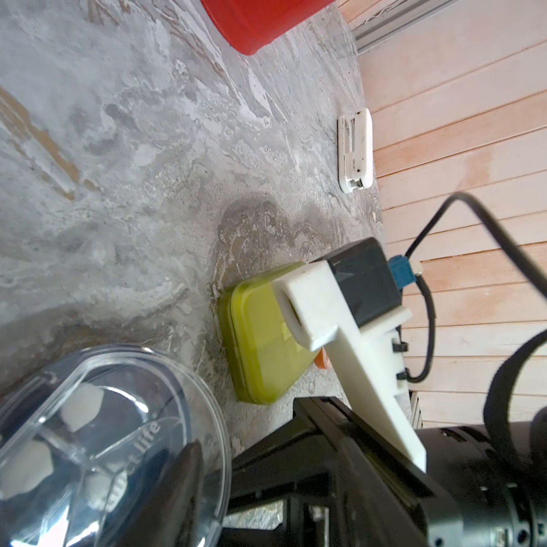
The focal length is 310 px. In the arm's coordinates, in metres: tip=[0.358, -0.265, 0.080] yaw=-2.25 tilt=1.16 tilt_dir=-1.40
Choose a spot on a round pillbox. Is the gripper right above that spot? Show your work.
Round pillbox: pixel (85, 450)
Going straight down, the gripper lands at: (171, 438)
Gap right in the picture ≈ -0.029 m
Gap up in the picture ≈ 0.000 m
Picture right, in the arm's axes = (cos(yaw), sin(yaw)) = (cos(-2.25), sin(-2.25)) = (-0.628, -0.778)
Picture up, in the arm's axes = (-sin(yaw), cos(yaw)) = (0.778, -0.628)
Move = gap right × picture right + gap up × picture up = -0.029 × (-0.628, -0.778) + 0.000 × (0.778, -0.628) = (0.018, 0.023) m
New position = tip + move = (0.358, -0.265) + (0.018, 0.023) = (0.376, -0.242) m
Length of the move = √(0.018² + 0.023²) = 0.029 m
Lined up (within 0.02 m)? 0.029 ≥ 0.02, so no
